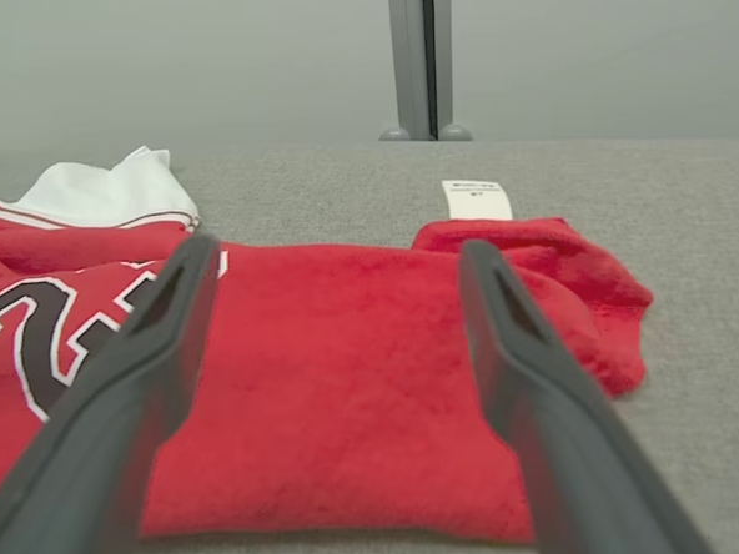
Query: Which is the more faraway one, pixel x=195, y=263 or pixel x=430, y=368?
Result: Pixel x=430, y=368 is more distant.
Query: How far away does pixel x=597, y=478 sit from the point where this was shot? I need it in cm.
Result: Roughly 7.0 centimetres from the viewpoint.
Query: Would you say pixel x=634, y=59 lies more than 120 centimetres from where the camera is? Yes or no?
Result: No
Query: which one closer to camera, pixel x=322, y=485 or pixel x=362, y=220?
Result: pixel x=322, y=485
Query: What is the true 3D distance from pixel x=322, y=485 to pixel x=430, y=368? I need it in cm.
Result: Around 4.9 centimetres, point to point.
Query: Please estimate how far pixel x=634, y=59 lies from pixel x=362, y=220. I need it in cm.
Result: 45.6 centimetres
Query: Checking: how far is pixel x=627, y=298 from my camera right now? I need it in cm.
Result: I'd estimate 24.9 centimetres.
